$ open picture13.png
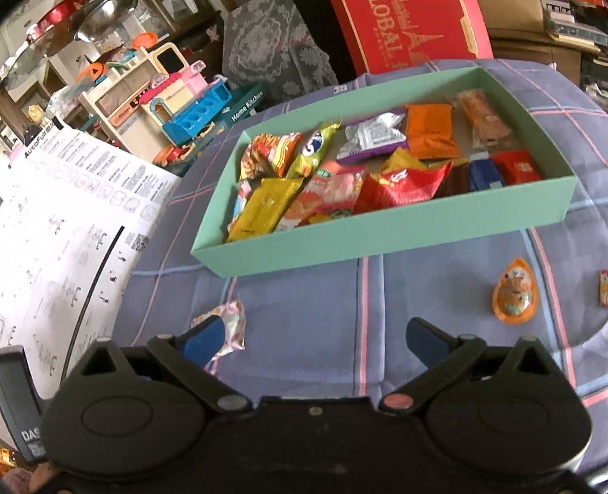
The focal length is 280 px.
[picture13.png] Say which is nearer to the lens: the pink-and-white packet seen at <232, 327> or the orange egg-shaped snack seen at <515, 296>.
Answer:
the orange egg-shaped snack
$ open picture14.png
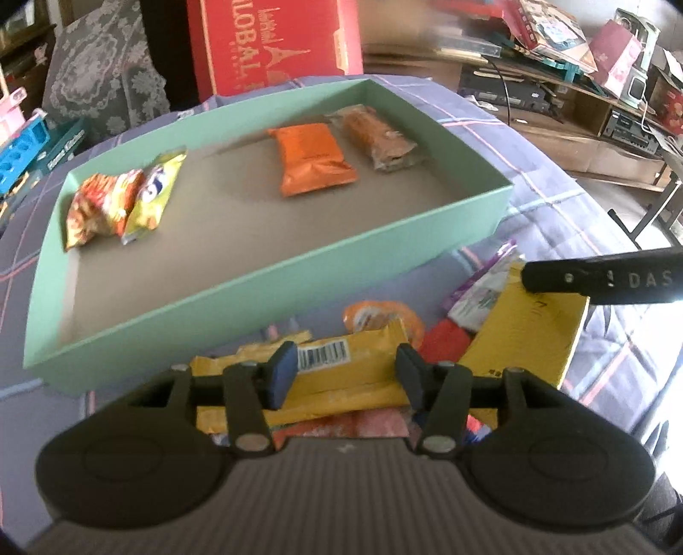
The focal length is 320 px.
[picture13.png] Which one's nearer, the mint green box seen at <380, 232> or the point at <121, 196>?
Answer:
the mint green box seen at <380, 232>
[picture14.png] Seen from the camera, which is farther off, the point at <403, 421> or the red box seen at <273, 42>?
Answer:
the red box seen at <273, 42>
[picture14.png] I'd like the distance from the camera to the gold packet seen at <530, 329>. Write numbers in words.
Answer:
fifteen centimetres
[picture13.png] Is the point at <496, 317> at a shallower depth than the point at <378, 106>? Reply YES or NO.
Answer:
YES
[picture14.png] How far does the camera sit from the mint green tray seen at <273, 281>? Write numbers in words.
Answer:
seventeen centimetres
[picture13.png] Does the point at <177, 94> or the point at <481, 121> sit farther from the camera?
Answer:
the point at <177, 94>
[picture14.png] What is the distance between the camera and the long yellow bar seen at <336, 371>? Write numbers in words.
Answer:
sixteen centimetres
